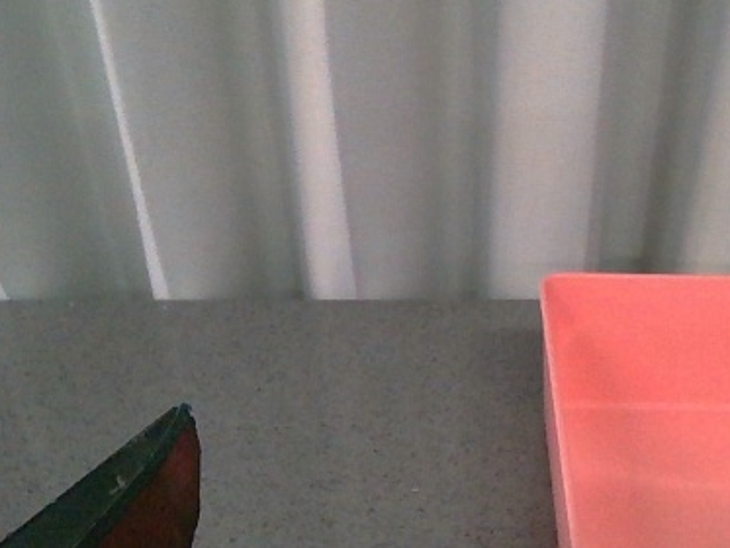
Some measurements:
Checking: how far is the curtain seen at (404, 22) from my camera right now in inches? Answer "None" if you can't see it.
22.5
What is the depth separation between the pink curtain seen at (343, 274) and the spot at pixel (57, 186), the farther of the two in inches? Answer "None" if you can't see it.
None
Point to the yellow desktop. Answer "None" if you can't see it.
None
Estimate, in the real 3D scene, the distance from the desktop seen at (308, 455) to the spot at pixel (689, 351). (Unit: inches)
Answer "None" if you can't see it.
10.5
